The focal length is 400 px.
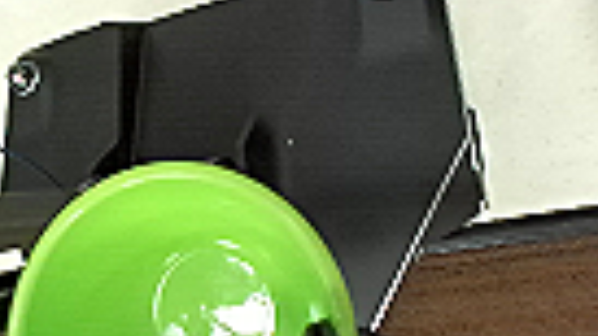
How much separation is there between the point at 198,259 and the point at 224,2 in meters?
0.46

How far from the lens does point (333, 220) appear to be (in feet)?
1.34

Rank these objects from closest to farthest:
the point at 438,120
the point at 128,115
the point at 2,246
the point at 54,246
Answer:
the point at 54,246 < the point at 2,246 < the point at 438,120 < the point at 128,115

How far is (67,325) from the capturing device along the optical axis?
0.16 m

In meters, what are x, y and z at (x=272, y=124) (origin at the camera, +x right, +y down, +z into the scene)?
(-0.030, -0.049, 0.443)

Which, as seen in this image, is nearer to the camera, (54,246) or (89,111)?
(54,246)

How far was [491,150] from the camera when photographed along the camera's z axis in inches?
20.89

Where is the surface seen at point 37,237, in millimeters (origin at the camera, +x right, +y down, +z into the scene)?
(-174, 47, 254)

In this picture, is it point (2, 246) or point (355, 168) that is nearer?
point (2, 246)

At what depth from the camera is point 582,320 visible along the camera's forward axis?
633 millimetres

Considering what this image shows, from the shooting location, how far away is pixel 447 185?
38.5 cm

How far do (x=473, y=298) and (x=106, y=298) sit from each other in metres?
0.64

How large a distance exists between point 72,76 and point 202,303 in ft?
1.71

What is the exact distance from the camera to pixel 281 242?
0.16 m

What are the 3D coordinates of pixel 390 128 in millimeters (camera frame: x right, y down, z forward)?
(93, -40, 410)

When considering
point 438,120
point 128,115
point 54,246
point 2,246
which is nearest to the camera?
point 54,246

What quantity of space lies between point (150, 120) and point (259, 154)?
0.21m

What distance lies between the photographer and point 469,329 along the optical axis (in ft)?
2.18

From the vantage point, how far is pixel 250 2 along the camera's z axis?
477 mm

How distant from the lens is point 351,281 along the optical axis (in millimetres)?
391

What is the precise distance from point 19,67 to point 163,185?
1.890 ft

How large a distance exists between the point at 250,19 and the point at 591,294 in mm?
642

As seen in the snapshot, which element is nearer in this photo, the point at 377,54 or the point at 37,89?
the point at 377,54
